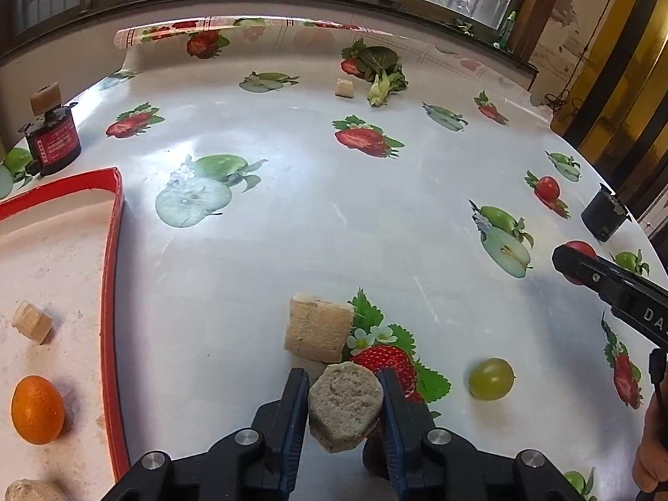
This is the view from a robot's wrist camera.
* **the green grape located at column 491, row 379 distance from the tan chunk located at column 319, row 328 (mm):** 101
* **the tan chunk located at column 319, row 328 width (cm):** 3
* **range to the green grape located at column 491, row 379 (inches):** 6
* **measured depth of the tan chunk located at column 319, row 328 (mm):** 148
